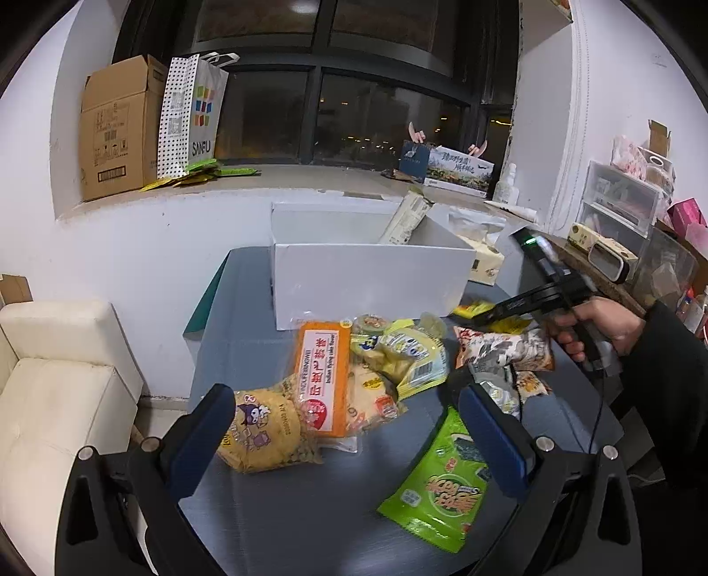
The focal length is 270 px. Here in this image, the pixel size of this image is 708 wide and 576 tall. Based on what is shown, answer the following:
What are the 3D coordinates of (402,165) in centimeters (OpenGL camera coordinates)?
(21.7, 57.1, -98.7)

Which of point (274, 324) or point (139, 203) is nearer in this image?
point (274, 324)

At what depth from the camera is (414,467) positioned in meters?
0.213

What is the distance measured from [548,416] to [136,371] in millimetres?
1002

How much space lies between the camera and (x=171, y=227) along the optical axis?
47.9cm

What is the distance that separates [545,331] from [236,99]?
116.9 cm

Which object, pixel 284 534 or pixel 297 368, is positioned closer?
pixel 284 534

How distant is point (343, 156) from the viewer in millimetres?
985

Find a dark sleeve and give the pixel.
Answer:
(663,368)

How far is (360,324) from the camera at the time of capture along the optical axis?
330 mm

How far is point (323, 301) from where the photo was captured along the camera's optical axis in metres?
0.335

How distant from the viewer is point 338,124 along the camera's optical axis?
903 millimetres

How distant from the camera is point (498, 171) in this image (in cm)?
89.8

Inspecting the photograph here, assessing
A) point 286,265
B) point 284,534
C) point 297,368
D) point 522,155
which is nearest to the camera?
point 284,534

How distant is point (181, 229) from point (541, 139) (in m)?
1.120

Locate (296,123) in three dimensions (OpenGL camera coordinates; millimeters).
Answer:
(-205, 706, -867)

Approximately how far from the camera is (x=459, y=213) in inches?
19.93

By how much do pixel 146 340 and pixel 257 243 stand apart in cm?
44.8
